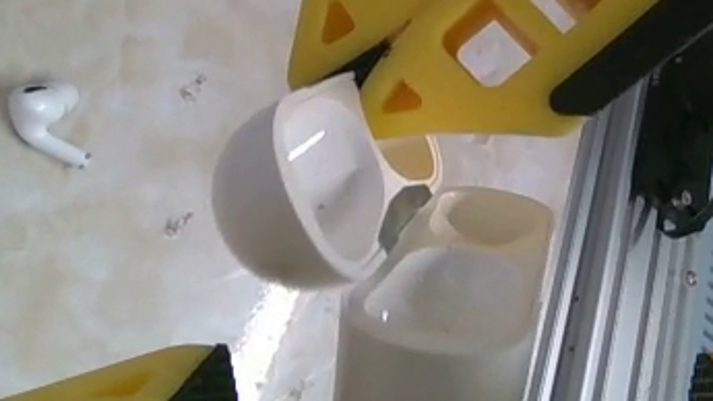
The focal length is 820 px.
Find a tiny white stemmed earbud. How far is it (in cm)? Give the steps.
Position in the image: (38, 106)
Opposite edges: (40, 84), (53, 157)
Size in pixels = √((53 − 40)² + (157 − 84)²) = 74 px
Actual size ≈ 2.5 cm
Distance = focal length × actual size / size in pixels = 820 × 2.5 / 74 = 27.7 cm
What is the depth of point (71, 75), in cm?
28.6
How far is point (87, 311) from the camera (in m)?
0.272
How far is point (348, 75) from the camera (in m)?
0.111
